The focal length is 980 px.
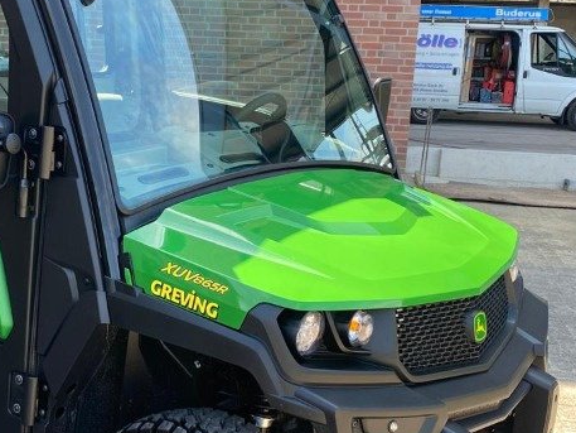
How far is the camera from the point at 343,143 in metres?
3.53

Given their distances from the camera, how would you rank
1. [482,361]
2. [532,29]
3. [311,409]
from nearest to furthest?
[311,409]
[482,361]
[532,29]

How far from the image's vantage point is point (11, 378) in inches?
110

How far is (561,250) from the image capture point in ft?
31.6

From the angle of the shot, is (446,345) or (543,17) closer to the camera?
(446,345)

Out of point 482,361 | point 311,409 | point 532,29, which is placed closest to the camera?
point 311,409

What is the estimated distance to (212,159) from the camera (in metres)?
2.99

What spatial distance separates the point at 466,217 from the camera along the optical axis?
3.46 m

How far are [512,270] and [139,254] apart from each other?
1.36m

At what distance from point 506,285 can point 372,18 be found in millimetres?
8269

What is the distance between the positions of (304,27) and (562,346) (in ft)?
12.2

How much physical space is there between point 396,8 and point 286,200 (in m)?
8.54

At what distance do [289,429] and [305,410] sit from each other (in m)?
0.43

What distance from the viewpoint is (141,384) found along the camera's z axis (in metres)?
2.96

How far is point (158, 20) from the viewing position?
2947mm

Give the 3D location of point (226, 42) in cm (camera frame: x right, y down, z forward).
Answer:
(-20, -56, 315)

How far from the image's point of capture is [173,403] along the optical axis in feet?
9.80

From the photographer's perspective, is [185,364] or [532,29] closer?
[185,364]

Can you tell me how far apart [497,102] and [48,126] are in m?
20.9

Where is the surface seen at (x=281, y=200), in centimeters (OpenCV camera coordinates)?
(-2, -5, 296)

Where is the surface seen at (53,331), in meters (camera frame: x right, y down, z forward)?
(-0.67, 0.33, 2.72)

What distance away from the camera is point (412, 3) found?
36.5ft

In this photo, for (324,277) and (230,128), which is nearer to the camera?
(324,277)
